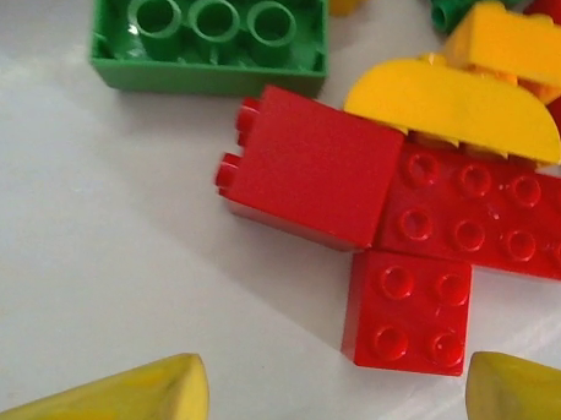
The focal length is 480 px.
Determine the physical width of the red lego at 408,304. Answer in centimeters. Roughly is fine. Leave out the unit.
3
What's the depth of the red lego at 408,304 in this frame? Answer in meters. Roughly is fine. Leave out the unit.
0.13
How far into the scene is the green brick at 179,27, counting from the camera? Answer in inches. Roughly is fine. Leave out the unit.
5
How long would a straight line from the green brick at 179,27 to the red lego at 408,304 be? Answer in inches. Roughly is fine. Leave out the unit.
4
